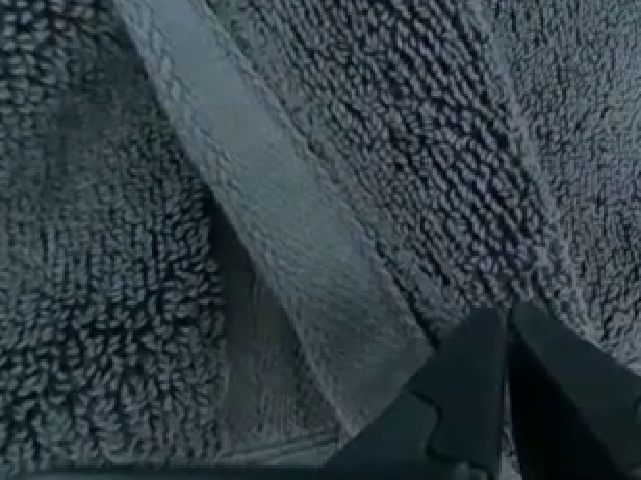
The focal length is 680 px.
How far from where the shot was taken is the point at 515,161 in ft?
0.390

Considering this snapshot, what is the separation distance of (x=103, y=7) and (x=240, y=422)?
6.8 centimetres

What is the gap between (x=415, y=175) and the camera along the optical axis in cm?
11.6

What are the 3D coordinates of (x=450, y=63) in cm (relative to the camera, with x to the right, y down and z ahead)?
(2.3, -3.1, 11.5)

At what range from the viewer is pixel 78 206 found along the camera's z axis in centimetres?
11.1

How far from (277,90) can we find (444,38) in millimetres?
30

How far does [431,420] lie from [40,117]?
2.92 inches

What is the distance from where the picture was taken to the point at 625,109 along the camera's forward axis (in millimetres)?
149

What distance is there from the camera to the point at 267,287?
0.118 meters

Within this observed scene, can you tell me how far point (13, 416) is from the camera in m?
0.107

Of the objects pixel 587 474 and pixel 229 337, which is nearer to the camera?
pixel 587 474

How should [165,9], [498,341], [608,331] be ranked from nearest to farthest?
1. [498,341]
2. [165,9]
3. [608,331]

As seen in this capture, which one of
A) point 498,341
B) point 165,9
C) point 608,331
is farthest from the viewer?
point 608,331

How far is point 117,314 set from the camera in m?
0.110

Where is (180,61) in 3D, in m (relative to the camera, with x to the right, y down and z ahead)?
(-0.021, -0.027, 0.108)

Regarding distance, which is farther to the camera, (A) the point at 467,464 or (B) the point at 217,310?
(B) the point at 217,310

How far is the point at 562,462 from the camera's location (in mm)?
71

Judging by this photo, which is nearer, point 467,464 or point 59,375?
point 467,464

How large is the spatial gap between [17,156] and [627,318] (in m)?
0.121

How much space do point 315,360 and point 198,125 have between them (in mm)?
42

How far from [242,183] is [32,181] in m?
0.030

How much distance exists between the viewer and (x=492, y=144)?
0.117m

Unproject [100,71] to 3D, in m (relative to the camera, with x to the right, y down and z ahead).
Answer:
(-0.032, -0.025, 0.108)
